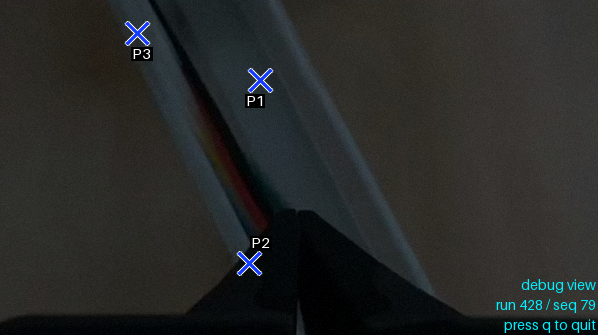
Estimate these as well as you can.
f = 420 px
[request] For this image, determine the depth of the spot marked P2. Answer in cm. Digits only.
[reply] 7.4
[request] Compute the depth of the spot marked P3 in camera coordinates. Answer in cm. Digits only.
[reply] 18.4
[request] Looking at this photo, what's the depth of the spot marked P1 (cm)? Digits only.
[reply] 19.3
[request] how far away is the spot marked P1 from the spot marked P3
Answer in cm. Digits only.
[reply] 6.0
